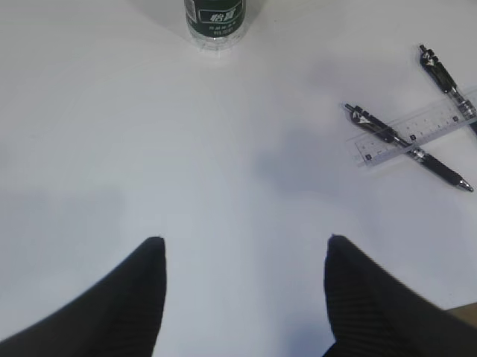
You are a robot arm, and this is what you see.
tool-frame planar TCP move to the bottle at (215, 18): Left 3cm, then up 8cm
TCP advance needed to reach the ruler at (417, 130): 26cm
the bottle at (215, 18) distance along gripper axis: 26cm
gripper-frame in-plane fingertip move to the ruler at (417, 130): Right 18cm, then down 3cm
